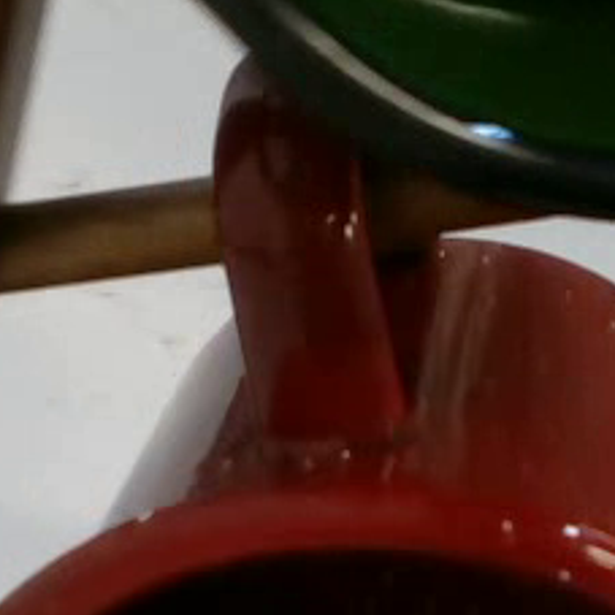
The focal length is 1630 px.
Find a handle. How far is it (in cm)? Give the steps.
Pixel: (291, 193)
Endpoints: (225, 266), (366, 239)
Size in the image = √((366 - 225)² + (266 - 239)²) = 144 px
Real size ≈ 1.2 cm
Distance = focal length · real size / size in the image = 1630 · 1.2 / 144 = 13.6 cm
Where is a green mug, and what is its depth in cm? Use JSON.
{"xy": [608, 14], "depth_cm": 15.6}
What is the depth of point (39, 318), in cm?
43.1
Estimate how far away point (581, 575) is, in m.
0.127
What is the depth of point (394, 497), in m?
0.126
